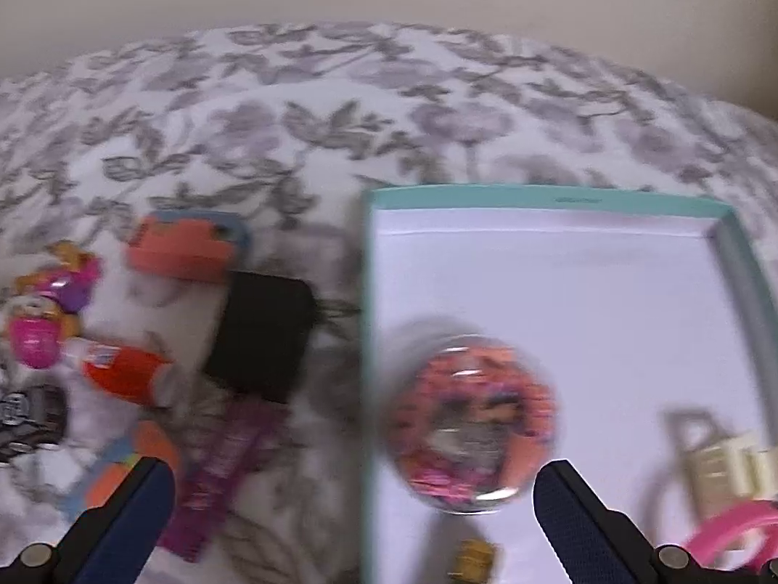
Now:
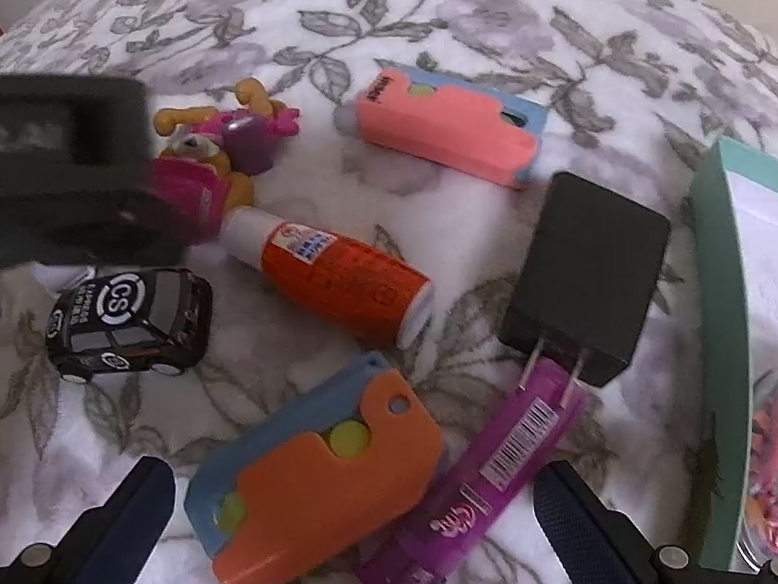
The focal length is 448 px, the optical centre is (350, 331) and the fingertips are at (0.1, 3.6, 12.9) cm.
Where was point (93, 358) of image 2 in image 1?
[6, 448]
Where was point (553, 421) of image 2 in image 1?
[251, 431]
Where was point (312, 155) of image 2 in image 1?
[111, 289]
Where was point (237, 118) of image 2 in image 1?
[59, 276]
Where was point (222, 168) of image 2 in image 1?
[55, 313]
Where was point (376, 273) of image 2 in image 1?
[137, 367]
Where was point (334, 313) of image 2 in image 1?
[121, 395]
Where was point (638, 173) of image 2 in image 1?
[329, 237]
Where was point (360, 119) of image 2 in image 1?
[131, 260]
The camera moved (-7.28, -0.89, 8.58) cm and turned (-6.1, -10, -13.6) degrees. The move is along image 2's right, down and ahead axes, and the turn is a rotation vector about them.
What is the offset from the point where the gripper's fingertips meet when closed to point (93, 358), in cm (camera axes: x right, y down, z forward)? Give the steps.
In image 1: (6, 448)
Lens distortion: too large to triangulate
Estimated depth ≈ 13.7 cm
Right of the camera ≈ -8.9 cm
Down from the camera ≈ 0.9 cm
Offset = (right, down, depth) − fingertips = (-8.9, 0.9, 13.7) − (0.1, 3.6, 12.9) = (-9.0, -2.7, 0.8) cm
Is that point where the fingertips would close? no
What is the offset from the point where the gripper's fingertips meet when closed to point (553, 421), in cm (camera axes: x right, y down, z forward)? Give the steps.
In image 1: (251, 431)
Lens distortion: too large to triangulate
Estimated depth ≈ 11.2 cm
Right of the camera ≈ 5.5 cm
Down from the camera ≈ 2.5 cm
Offset = (right, down, depth) − fingertips = (5.5, 2.5, 11.2) − (0.1, 3.6, 12.9) = (5.4, -1.1, -1.7) cm
Is that point where the fingertips would close? no
